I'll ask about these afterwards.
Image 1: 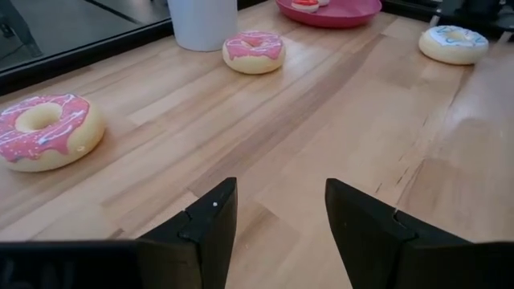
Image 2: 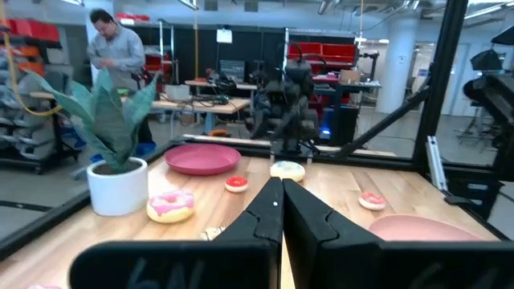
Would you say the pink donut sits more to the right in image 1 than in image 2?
Yes.
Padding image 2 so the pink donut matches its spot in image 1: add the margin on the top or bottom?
Bottom.
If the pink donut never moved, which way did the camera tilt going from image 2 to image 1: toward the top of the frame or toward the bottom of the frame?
Toward the bottom of the frame.
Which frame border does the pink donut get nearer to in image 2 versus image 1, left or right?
Left.
